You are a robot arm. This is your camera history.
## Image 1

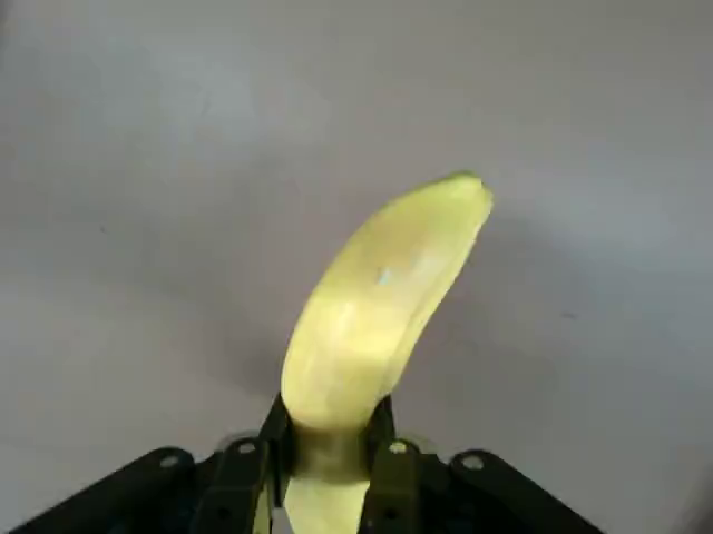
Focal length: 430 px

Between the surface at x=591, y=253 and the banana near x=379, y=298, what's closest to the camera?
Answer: The banana near x=379, y=298 is closer.
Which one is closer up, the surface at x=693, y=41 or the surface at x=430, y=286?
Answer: That would be the surface at x=430, y=286.
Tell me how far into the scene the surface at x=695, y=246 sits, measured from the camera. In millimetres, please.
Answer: Looks like 271mm.
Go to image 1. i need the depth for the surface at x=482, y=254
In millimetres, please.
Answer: About 271mm.
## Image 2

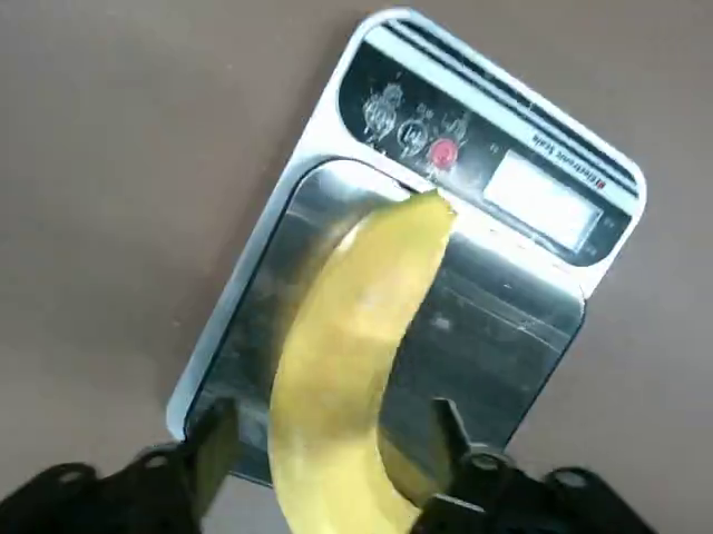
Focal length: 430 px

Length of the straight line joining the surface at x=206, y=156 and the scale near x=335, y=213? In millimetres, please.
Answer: ~61mm
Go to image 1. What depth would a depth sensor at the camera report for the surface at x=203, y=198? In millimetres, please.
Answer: 262mm, roughly.
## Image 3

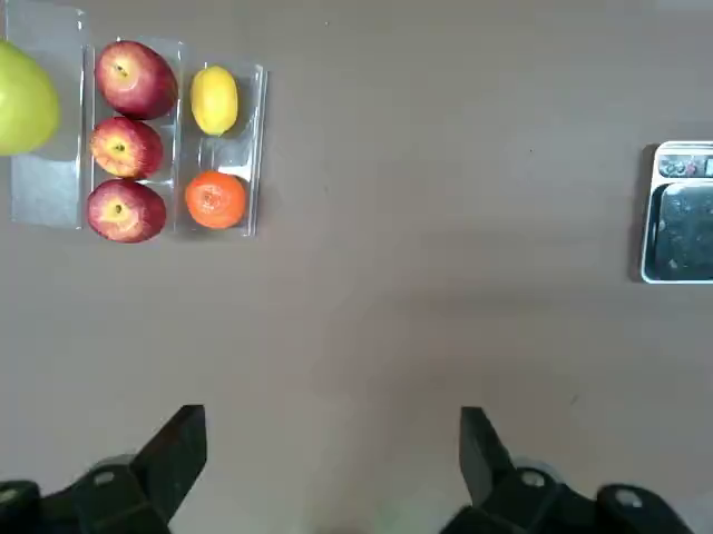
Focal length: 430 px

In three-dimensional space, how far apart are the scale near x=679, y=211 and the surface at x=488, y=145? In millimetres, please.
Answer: Close to 290mm.
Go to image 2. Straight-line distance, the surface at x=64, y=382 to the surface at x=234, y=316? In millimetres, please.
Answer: The distance is about 91mm.
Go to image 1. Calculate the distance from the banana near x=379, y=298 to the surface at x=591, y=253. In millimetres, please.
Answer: roughly 201mm
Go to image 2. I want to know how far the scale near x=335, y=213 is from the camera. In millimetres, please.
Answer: Roughly 172mm.
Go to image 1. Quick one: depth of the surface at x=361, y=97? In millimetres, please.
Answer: It's roughly 249mm from the lens.
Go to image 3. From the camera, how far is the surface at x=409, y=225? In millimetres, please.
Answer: It's about 636mm away.
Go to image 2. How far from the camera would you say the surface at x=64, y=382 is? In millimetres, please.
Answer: About 196mm.
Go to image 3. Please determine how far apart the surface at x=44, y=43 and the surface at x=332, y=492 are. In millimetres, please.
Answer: Around 725mm, point to point.
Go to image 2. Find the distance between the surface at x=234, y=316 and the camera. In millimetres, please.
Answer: The surface at x=234, y=316 sits about 179mm away.
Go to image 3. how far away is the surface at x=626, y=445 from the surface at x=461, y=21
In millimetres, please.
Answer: It's about 704mm.
